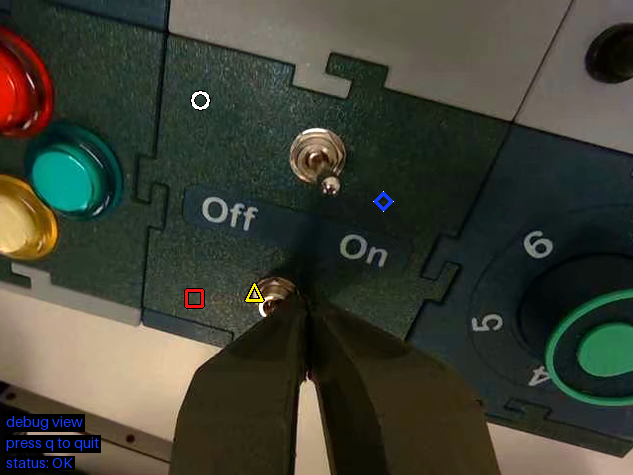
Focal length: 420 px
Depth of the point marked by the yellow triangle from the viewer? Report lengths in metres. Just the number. 0.152
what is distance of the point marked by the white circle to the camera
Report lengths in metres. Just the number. 0.124
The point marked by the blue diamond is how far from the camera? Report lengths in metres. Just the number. 0.135
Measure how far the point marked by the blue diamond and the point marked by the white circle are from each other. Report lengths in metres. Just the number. 0.064
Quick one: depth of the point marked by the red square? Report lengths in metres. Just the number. 0.156
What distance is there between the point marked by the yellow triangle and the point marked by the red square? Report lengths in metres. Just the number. 0.024
